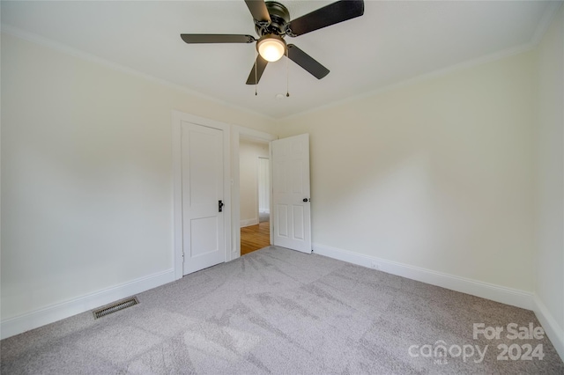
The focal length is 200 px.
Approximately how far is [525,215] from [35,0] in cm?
441

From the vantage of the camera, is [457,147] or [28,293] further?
[457,147]

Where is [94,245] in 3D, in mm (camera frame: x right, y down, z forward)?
(-1876, 578, 2006)

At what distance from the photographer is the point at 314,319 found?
5.93ft

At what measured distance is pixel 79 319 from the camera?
182cm

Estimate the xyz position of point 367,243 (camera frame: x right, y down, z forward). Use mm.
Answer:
(1236, 813, 2910)

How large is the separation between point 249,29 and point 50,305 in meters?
3.00

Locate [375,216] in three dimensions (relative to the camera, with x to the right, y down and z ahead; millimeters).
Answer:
(1325, 404, 2826)

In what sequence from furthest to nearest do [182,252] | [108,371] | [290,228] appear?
[290,228]
[182,252]
[108,371]

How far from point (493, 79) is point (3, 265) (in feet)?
15.6

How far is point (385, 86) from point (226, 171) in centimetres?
255

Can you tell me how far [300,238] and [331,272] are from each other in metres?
0.92

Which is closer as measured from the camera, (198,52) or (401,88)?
(198,52)

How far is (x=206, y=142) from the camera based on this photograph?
9.48 ft

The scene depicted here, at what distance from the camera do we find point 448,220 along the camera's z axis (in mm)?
2285

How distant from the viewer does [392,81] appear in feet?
8.41

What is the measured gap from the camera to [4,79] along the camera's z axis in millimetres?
1633

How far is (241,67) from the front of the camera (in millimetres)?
2201

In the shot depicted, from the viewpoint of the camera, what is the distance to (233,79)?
8.09 ft

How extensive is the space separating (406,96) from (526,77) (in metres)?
0.99

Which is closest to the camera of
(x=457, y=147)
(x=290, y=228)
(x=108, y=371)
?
(x=108, y=371)

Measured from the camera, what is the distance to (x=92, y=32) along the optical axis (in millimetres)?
1712

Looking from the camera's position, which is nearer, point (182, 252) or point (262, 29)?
point (262, 29)
